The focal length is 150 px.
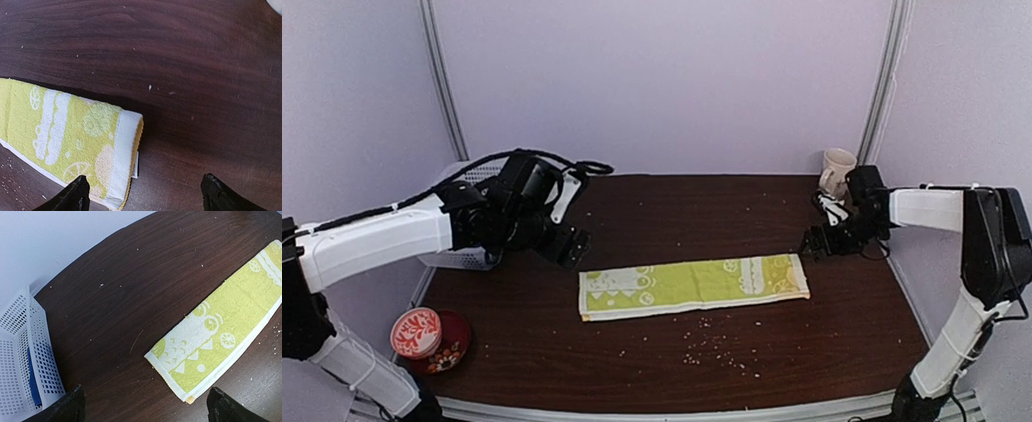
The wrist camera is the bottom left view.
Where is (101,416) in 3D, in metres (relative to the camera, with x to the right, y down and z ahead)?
(-0.092, 0.201, 0.260)

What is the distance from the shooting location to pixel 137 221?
42.4 centimetres

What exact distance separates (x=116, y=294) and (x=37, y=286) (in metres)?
0.326

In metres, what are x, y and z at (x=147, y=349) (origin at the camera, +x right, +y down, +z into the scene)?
(0.005, 0.055, 0.284)

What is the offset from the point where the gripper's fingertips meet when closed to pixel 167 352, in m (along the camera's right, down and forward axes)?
(0.041, 0.006, 0.175)

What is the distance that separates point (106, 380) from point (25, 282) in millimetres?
425

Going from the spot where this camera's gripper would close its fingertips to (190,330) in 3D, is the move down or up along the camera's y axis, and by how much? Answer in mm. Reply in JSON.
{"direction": "up", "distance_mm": 34}

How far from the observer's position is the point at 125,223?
0.418 m

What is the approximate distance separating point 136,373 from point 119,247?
0.346 meters

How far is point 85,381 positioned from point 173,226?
481 mm

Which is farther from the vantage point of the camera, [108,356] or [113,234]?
[113,234]

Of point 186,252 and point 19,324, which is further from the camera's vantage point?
point 19,324

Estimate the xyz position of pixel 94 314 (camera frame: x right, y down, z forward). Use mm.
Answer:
(-121, -15, 339)

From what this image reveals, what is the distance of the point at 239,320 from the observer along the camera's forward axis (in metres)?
0.251

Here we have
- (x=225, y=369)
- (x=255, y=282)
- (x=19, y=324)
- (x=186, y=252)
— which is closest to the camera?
(x=225, y=369)

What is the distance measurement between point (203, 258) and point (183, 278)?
0.260 feet

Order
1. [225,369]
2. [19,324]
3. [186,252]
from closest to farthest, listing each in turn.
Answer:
1. [225,369]
2. [186,252]
3. [19,324]

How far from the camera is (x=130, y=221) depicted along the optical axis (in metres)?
0.418

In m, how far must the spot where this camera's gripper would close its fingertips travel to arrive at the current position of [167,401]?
0.183

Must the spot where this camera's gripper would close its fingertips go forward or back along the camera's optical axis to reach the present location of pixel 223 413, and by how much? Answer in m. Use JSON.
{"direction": "back", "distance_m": 0.024}

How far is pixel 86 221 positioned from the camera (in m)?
0.348

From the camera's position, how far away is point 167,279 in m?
0.322

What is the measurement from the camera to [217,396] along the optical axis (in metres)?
0.078

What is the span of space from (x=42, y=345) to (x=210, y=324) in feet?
1.205

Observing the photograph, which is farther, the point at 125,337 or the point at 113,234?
the point at 113,234

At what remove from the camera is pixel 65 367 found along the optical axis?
0.315 meters

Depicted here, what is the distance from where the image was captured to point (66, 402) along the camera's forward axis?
0.226ft
